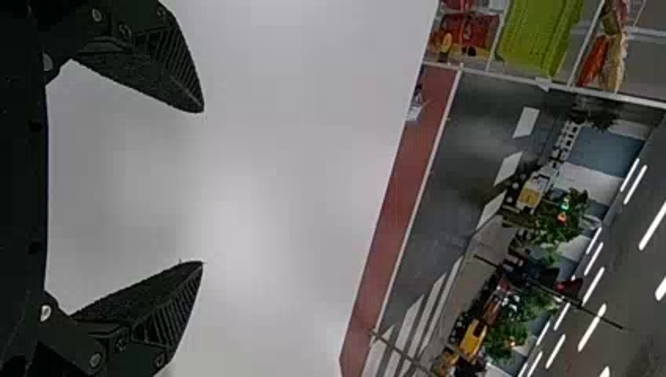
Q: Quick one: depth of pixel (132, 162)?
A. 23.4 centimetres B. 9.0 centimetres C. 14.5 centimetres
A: A
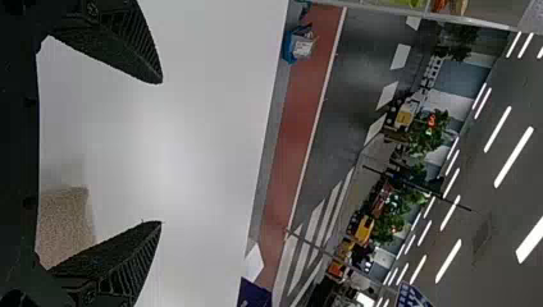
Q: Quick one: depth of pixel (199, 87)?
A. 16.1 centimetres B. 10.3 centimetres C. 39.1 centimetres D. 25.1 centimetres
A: C
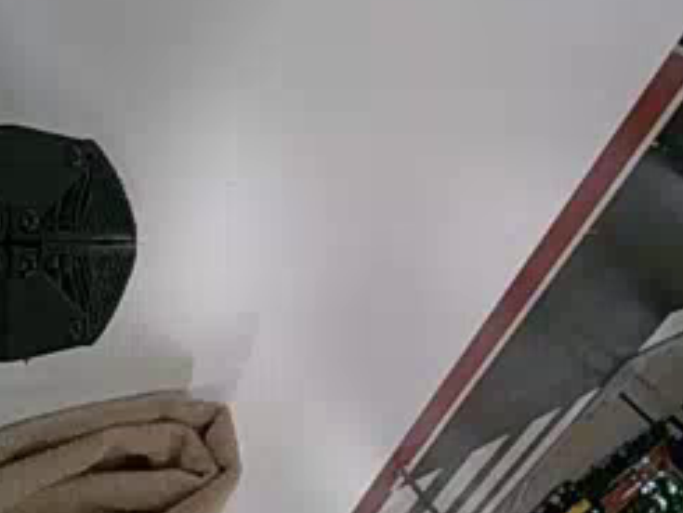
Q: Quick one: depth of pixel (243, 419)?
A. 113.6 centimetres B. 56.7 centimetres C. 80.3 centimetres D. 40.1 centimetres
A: D
